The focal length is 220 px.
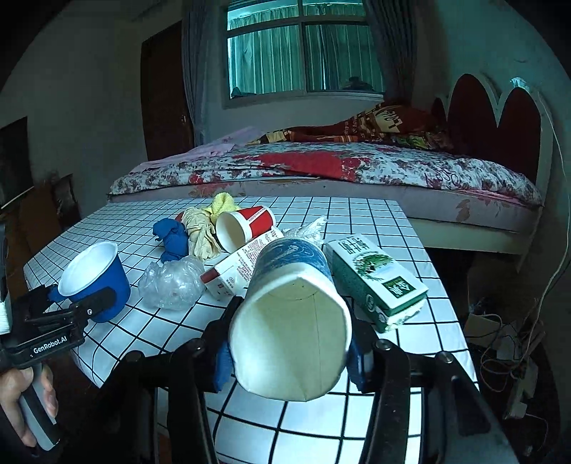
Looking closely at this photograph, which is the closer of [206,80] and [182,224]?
[182,224]

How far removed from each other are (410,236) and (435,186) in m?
0.30

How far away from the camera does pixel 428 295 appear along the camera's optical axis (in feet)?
0.69

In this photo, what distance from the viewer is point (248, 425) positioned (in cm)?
11.9

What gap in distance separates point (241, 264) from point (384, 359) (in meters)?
0.18

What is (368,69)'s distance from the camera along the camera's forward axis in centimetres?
145.4

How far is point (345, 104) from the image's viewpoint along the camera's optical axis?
159.2 centimetres

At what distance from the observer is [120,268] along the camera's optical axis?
171mm

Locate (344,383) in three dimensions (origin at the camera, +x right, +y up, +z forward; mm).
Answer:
(46, -109, 145)

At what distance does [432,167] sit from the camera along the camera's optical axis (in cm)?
51.0

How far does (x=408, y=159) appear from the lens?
22.00 inches

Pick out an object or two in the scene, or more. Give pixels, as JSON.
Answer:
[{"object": "paper cup", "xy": [291, 321]}]

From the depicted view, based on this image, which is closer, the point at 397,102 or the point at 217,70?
the point at 397,102

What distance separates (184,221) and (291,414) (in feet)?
1.00

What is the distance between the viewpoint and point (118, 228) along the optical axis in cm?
48.7

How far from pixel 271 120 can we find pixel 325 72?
0.72 m

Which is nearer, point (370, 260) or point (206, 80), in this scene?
point (370, 260)

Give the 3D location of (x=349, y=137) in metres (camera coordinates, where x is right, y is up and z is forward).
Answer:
(0.389, 0.675, 1.208)
